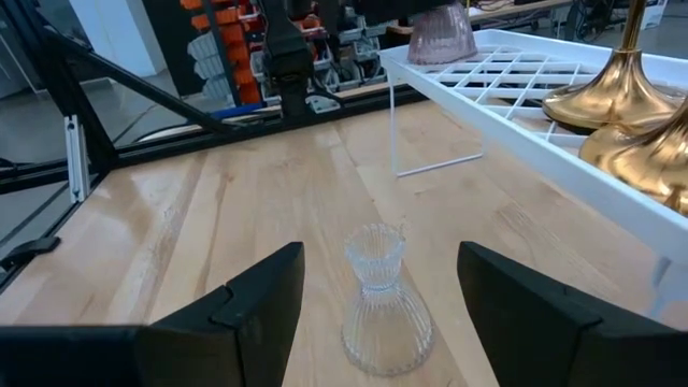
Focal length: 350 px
The gold cup @ (617, 100) is positioned to the gripper's right.
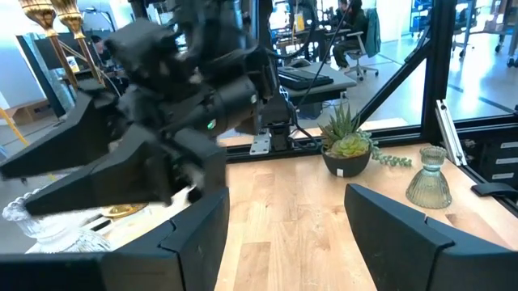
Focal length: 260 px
The gold cup @ (73, 20) is positioned to the gripper's left.
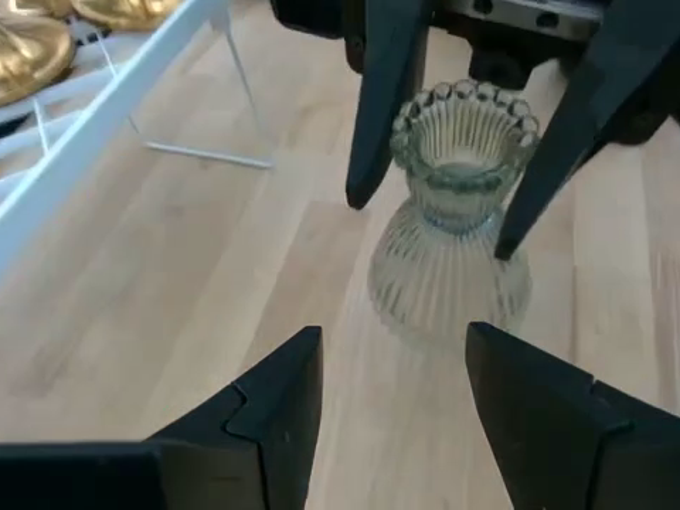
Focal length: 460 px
The gold cup @ (9, 55) is positioned to the gripper's left.
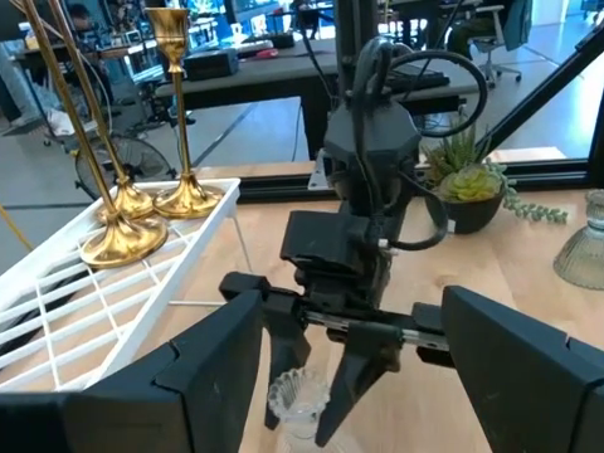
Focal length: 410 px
The gold cup @ (186, 201) is positioned to the gripper's left.
